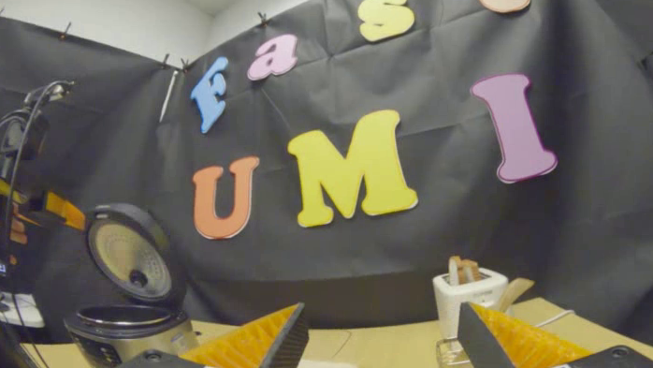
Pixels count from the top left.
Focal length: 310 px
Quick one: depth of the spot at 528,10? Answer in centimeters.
The depth is 67.1 centimeters.

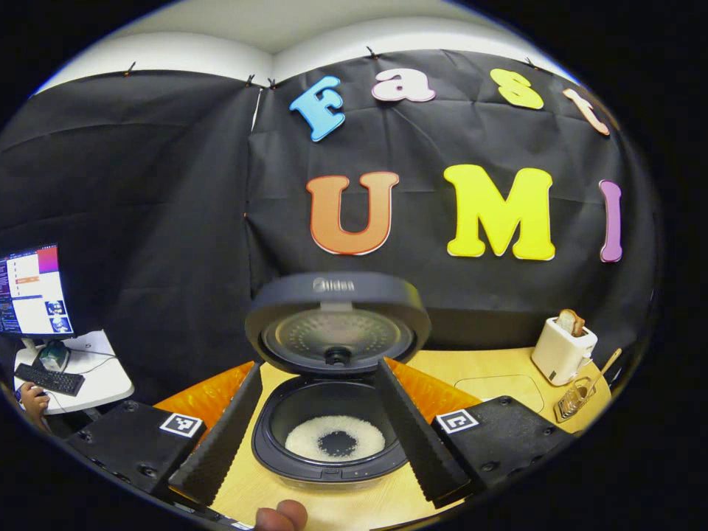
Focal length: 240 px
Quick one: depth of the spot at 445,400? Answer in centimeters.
The depth is 8.9 centimeters.

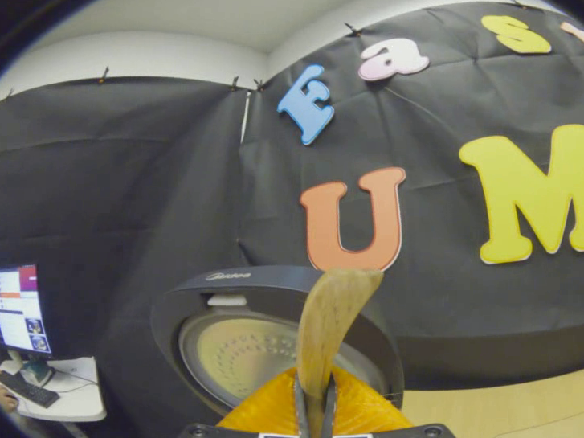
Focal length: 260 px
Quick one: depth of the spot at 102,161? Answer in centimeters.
The depth is 79.8 centimeters.

